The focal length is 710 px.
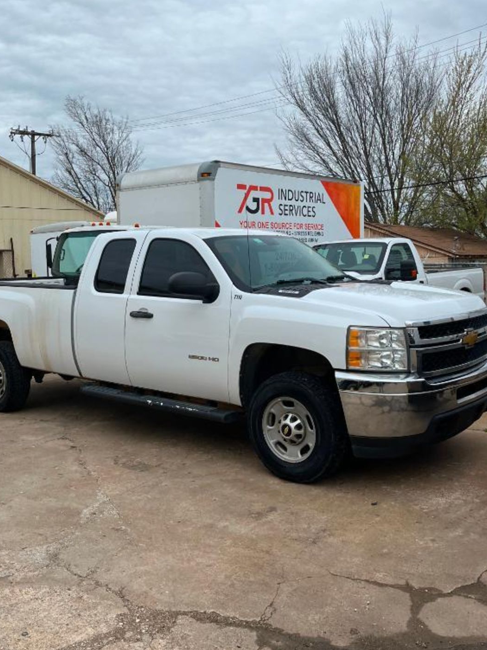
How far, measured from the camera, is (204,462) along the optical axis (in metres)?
6.06

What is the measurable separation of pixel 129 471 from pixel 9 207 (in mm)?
20771

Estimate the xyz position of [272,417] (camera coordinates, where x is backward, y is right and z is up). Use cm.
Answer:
(-547, 22, -70)

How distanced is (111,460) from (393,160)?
29.7 metres

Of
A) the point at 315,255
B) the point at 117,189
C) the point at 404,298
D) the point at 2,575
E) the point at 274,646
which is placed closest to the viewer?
the point at 274,646

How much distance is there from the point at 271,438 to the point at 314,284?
1.34m

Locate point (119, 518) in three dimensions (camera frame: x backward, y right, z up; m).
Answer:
(-4.82, -0.83, -1.30)

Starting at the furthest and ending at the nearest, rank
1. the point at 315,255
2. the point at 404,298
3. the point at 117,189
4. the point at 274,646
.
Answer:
the point at 117,189 > the point at 315,255 > the point at 404,298 > the point at 274,646

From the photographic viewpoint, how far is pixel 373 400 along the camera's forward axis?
4901mm

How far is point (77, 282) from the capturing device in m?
7.36

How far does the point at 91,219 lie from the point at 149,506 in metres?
22.8

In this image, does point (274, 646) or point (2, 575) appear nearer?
point (274, 646)

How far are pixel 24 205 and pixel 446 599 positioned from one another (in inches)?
932

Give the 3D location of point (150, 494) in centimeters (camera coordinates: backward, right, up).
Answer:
(-528, -69, -124)

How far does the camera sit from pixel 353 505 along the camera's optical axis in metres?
4.97

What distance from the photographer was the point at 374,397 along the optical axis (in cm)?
490

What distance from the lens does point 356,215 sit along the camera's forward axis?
1542 cm

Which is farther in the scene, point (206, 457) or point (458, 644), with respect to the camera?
point (206, 457)

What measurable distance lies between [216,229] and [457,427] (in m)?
2.67

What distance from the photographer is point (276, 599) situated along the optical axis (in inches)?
146

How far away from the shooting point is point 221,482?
552 centimetres

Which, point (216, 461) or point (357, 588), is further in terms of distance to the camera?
point (216, 461)

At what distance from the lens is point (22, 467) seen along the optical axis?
5.98 metres
